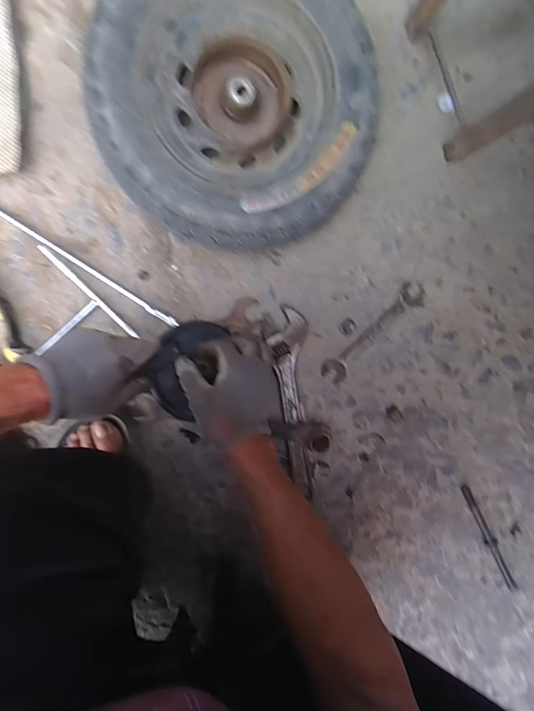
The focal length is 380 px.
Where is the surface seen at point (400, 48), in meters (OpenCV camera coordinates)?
(0.181, -0.416, 0.516)

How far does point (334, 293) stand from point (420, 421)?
244 millimetres

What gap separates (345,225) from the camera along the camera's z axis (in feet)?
1.74

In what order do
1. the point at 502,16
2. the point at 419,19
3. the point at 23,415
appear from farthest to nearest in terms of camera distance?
the point at 502,16, the point at 419,19, the point at 23,415

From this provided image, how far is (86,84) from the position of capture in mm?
400

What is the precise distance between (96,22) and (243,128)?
17.8 cm

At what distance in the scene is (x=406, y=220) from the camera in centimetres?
55.3

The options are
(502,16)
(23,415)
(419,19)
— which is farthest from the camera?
(502,16)

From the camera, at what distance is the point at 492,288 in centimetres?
59.3

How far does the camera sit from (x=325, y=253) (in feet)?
1.76

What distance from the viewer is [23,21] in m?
0.45

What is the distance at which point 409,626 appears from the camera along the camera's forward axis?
2.090ft

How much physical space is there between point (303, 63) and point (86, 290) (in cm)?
37.9

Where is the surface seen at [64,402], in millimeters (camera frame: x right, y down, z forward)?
(-186, 44, 351)

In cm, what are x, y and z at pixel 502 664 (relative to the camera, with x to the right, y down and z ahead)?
(42.0, 55.2, 68.7)

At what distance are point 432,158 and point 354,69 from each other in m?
0.18

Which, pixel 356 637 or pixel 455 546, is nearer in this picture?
pixel 356 637

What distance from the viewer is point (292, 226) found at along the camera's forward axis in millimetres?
458

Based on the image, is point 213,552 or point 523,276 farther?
point 523,276

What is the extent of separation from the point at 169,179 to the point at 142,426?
12.48 inches

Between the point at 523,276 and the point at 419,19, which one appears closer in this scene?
the point at 419,19

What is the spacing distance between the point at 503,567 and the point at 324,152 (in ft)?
2.33

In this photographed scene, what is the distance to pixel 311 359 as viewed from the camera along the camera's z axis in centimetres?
55.2
